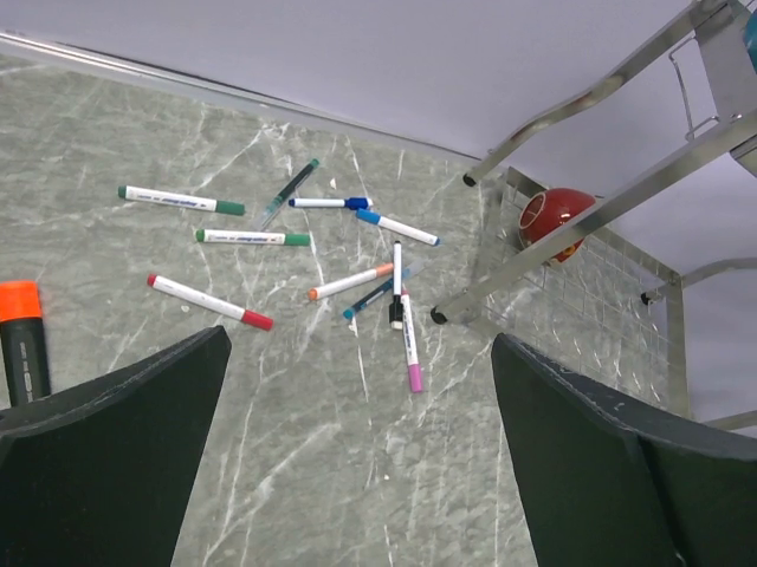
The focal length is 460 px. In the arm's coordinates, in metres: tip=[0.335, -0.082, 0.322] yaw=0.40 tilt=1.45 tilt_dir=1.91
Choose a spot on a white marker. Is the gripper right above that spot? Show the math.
White marker: pixel (133, 194)
Going straight down, the gripper lands at: (198, 479)
Gap right in the image ≈ -0.119 m
Gap up in the image ≈ 0.251 m
Image right, in the arm's axes = (cos(yaw), sin(yaw)) = (cos(0.40), sin(0.40)) = (0.921, 0.389)
Image up, in the arm's axes = (-sin(yaw), cos(yaw)) = (-0.389, 0.921)
Move = gap right × image right + gap up × image up = -0.119 × (0.921, 0.389) + 0.251 × (-0.389, 0.921) = (-0.207, 0.185) m
Target = tip + move = (0.335, -0.082) + (-0.207, 0.185) = (0.128, 0.103) m
Length of the move = √((-0.207)² + 0.185²) = 0.278 m
Lined up (within 0.02 m)? 0.278 ≥ 0.02, so no
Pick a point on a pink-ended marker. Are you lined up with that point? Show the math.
Pink-ended marker: pixel (411, 349)
Going straight down, the gripper lands at: (198, 479)
Gap right in the image ≈ 0.202 m
Gap up in the image ≈ 0.156 m
Image right, in the arm's axes = (cos(yaw), sin(yaw)) = (cos(0.40), sin(0.40)) = (0.921, 0.389)
Image up, in the arm's axes = (-sin(yaw), cos(yaw)) = (-0.389, 0.921)
Move = gap right × image right + gap up × image up = 0.202 × (0.921, 0.389) + 0.156 × (-0.389, 0.921) = (0.125, 0.222) m
Target = tip + move = (0.335, -0.082) + (0.125, 0.222) = (0.460, 0.140) m
Length of the move = √(0.125² + 0.222²) = 0.255 m
Lined up (within 0.02 m)? 0.255 ≥ 0.02, so no
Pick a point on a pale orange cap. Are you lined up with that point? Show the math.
Pale orange cap: pixel (19, 295)
Going straight down, the gripper lands at: (198, 479)
Gap right in the image ≈ -0.166 m
Gap up in the image ≈ 0.118 m
Image right, in the arm's axes = (cos(yaw), sin(yaw)) = (cos(0.40), sin(0.40)) = (0.921, 0.389)
Image up, in the arm's axes = (-sin(yaw), cos(yaw)) = (-0.389, 0.921)
Move = gap right × image right + gap up × image up = -0.166 × (0.921, 0.389) + 0.118 × (-0.389, 0.921) = (-0.199, 0.044) m
Target = tip + move = (0.335, -0.082) + (-0.199, 0.044) = (0.136, -0.038) m
Length of the move = √((-0.199)² + 0.044²) = 0.204 m
Lined up (within 0.02 m)? 0.204 ≥ 0.02, so no
